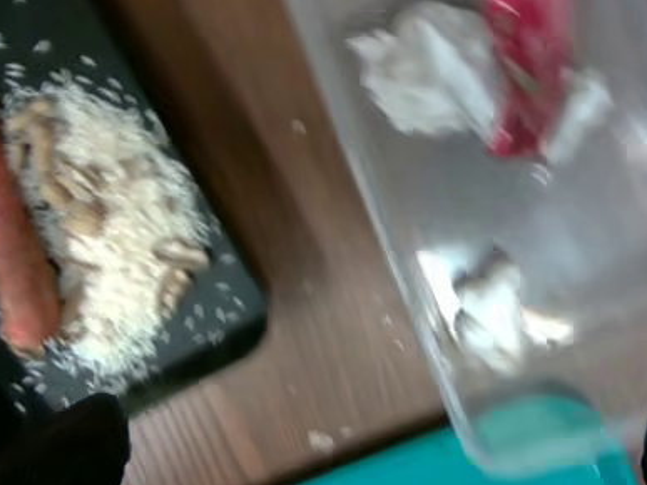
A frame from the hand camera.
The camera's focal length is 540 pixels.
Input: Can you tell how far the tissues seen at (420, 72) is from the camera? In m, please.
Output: Looks like 0.258 m.
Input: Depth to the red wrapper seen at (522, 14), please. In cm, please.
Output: The camera is 23.6 cm from the red wrapper seen at (522, 14).
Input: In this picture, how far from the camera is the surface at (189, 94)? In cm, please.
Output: Its depth is about 31.1 cm.
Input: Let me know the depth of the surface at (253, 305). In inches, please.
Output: Around 12.7 in.
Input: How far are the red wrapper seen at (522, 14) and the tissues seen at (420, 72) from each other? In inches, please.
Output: About 2.1 in.
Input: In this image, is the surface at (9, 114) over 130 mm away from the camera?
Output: Yes.
